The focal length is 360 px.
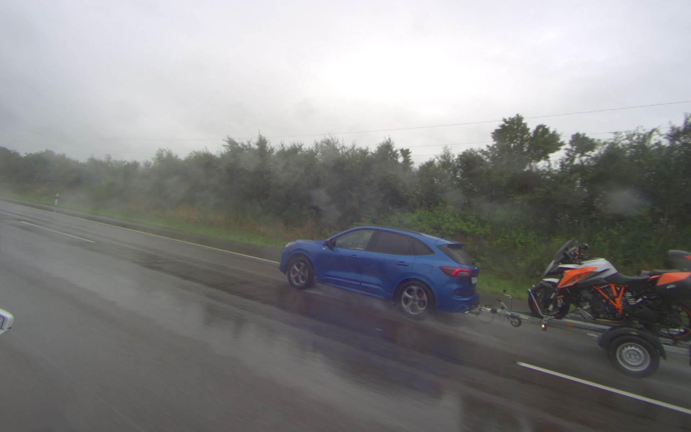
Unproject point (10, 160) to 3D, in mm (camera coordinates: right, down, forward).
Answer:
(-46338, -8631, 48914)

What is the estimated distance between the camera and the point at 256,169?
25.6 m

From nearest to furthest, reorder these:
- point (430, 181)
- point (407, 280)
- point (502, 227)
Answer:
point (407, 280)
point (502, 227)
point (430, 181)

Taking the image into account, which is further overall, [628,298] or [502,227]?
[502,227]

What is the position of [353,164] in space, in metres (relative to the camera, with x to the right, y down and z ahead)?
(0.43, -3.64, 22.09)

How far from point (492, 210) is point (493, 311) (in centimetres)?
1341

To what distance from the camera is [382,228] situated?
62.9 ft

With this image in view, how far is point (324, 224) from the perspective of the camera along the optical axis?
21092mm

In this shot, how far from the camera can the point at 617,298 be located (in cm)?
523

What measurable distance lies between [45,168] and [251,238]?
127ft

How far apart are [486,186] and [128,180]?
1277 inches

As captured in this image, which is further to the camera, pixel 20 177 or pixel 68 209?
pixel 20 177

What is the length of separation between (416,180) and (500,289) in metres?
16.5

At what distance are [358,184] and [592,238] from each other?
12.4 metres

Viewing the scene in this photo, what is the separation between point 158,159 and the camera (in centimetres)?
3251

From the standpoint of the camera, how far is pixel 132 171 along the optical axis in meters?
37.3

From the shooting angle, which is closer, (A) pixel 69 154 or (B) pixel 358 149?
(B) pixel 358 149

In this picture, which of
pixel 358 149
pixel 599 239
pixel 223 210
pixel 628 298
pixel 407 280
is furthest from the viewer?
pixel 223 210

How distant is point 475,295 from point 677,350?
257 centimetres

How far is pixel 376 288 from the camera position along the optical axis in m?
6.95

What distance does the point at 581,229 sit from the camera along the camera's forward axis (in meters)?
16.3

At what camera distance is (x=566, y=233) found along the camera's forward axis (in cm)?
1610

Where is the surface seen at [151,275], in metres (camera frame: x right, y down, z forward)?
(-3.93, 0.97, 7.14)
